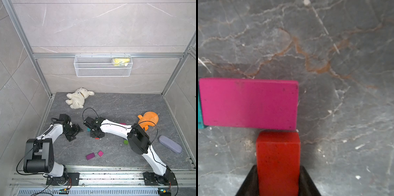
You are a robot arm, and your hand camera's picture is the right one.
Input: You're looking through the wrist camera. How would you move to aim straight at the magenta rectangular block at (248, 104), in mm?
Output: left: 20, up: 56
